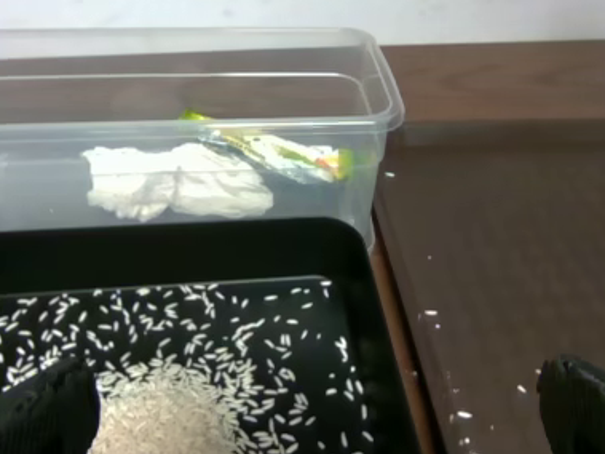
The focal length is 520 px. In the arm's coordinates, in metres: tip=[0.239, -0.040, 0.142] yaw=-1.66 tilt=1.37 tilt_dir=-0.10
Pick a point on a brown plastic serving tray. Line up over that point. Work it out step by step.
Brown plastic serving tray: at (569, 246)
Going straight down, the gripper lands: below the image
Offset right in the image ≈ 0.179 m
Offset up in the image ≈ 0.204 m
Image right, in the arm's axes = (cos(yaw), sin(yaw)) = (cos(-1.66), sin(-1.66)) = (-0.089, -0.996)
Image up, in the arm's axes = (-sin(yaw), cos(yaw)) = (0.996, -0.089)
Move = offset right * image right + offset up * image up = 0.179 * (-0.089, -0.996) + 0.204 * (0.996, -0.089) = (0.187, -0.196) m
New position = tip + move = (0.239, -0.040) + (0.187, -0.196) = (0.426, -0.236) m
Distance to move = sqrt(0.187^2 + (-0.196)^2) = 0.271 m
Already lined up (within 0.02 m)? 0.271 >= 0.02, so no
